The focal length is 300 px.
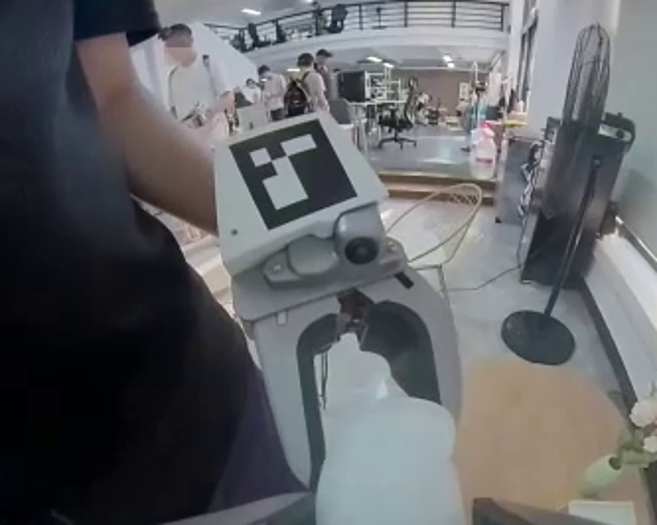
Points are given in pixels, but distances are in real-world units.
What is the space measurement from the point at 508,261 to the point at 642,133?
52.06 inches

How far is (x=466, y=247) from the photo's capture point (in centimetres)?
232.7

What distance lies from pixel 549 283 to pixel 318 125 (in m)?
2.10

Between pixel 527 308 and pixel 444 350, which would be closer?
pixel 444 350

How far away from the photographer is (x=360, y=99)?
475.7 cm

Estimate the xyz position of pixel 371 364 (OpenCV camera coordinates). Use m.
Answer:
(0.201, 0.489, 1.386)

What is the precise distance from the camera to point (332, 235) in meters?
0.17

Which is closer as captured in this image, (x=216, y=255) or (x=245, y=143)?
(x=245, y=143)

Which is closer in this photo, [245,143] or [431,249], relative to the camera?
[245,143]

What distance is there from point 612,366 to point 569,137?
116.4cm

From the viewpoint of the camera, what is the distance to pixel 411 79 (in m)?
5.05

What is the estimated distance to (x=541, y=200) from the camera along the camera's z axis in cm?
154.4

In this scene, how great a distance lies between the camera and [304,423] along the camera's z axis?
0.447 ft

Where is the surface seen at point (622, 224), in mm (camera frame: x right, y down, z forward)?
(1915, -411, 1465)

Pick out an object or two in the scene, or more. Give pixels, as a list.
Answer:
- container (391, 500)

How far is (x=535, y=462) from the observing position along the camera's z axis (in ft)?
1.44

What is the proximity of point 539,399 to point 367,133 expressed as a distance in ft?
17.50

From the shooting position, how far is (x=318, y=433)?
0.13 m
